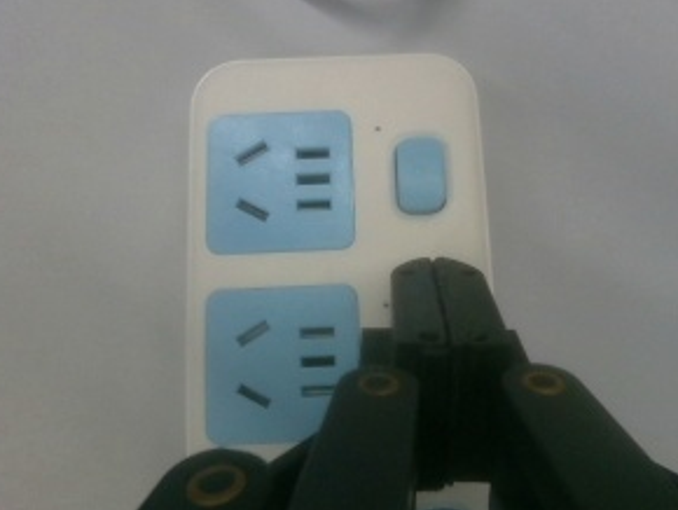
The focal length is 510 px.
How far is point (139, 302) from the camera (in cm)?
14.3
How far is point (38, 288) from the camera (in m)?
0.14
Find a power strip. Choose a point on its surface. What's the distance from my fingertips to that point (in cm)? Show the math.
Where the fingertips would meet: pixel (427, 296), depth ~ 11.2 cm
Power strip: pixel (337, 232), depth ~ 11.7 cm
Forward = object depth - fingertip depth = 11.7 - 11.2 = 0.5 cm
Right of the fingertips ~ -2.0 cm
Down from the fingertips ~ -1.4 cm
Total distance = sqrt(forward**2 + right**2 + down**2) = sqrt(0.5**2 + (-2.0)**2 + (-1.4)**2) = 2.5 cm
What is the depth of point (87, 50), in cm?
15.4
